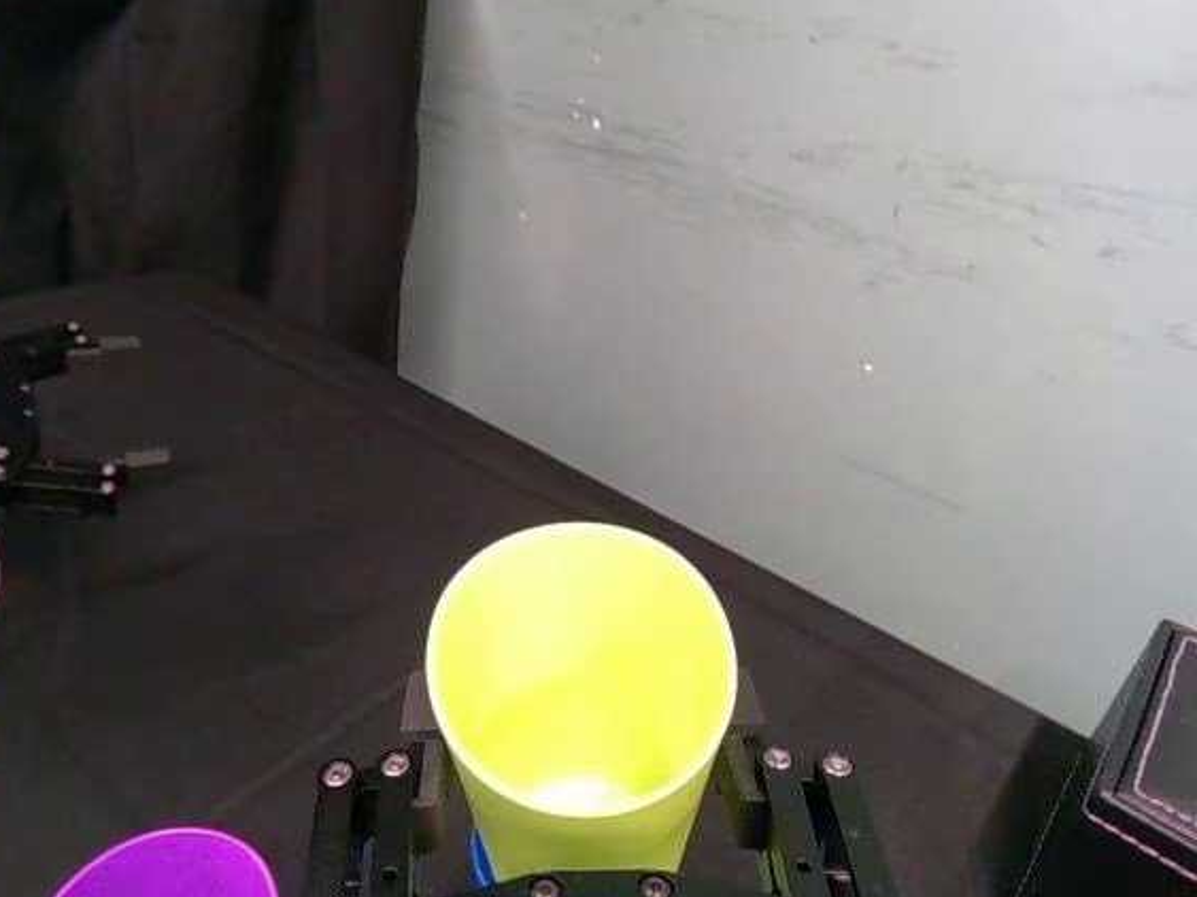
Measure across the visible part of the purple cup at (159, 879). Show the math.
True size ≈ 5.5 cm
Edges: (69, 879), (273, 879)
Size in the image = 273 - 69 = 204 px
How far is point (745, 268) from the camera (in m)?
0.748
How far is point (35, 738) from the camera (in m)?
0.364
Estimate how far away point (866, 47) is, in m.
0.624
